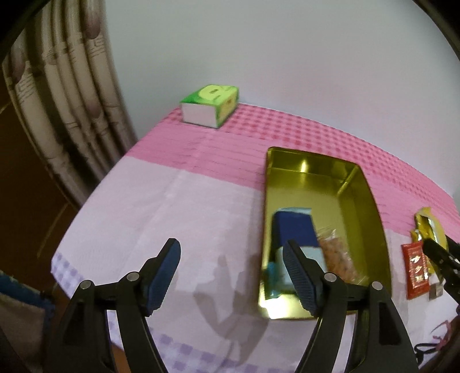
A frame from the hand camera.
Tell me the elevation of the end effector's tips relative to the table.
89 millimetres

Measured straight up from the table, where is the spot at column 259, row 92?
44 millimetres

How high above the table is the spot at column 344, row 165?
40 millimetres

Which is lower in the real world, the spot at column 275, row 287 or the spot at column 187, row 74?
the spot at column 275, row 287

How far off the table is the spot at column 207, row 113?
34 millimetres

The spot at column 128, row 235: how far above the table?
0 millimetres

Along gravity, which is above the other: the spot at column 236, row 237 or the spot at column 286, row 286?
the spot at column 286, row 286

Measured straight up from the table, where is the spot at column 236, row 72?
94 millimetres

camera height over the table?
214 millimetres

